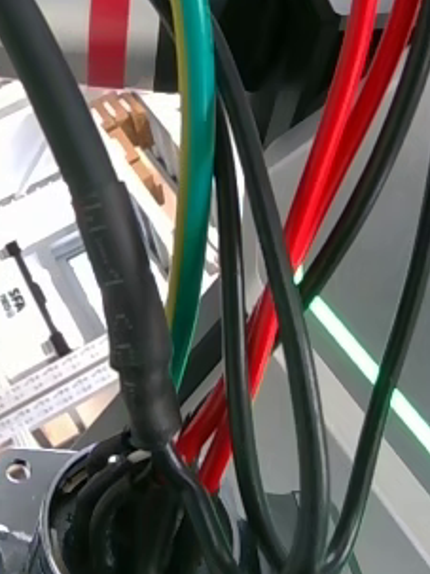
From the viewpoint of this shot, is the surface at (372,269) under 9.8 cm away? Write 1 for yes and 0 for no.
0
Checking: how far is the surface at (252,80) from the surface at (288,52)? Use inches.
1.2 in or so.
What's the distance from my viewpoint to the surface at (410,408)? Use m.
About 0.202 m.
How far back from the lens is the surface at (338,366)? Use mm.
The depth is 215 mm.
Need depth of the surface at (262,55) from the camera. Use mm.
The surface at (262,55) sits about 380 mm away.
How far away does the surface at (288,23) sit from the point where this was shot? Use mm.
Estimated at 361 mm.
